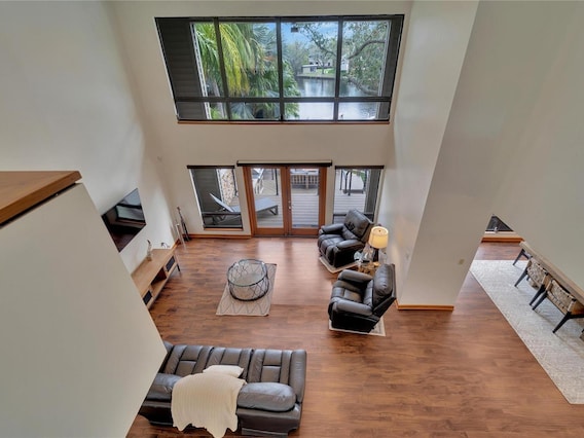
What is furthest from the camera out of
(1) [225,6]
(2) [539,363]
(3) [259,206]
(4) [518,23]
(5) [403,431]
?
(3) [259,206]

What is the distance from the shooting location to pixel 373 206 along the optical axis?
6.21 meters

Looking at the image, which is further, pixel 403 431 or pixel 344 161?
pixel 344 161

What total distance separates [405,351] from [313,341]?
4.34 feet

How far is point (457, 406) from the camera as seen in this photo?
3.12m

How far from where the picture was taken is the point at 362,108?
5.05m

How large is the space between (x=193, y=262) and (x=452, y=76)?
5316mm

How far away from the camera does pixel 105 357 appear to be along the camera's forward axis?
86 cm

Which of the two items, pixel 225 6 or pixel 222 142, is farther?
pixel 222 142

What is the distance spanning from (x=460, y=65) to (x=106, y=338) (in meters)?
3.37

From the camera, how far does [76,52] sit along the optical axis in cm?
359

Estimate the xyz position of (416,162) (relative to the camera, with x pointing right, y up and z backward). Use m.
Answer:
(1.78, 0.80, -3.72)

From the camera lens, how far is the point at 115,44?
4.36 m

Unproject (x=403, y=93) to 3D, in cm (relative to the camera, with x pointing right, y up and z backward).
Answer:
(189, 212, -442)

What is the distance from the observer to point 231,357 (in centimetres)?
335

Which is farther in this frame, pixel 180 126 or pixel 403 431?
pixel 180 126

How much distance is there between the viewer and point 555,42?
2330mm

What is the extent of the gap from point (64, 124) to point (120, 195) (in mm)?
1291

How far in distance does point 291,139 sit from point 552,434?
18.0 ft

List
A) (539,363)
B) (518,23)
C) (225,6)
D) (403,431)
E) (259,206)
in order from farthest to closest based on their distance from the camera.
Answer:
(259,206) → (225,6) → (539,363) → (403,431) → (518,23)

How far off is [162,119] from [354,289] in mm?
4697

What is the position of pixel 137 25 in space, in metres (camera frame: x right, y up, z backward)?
(-2.49, 3.13, -4.46)

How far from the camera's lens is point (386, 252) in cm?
532
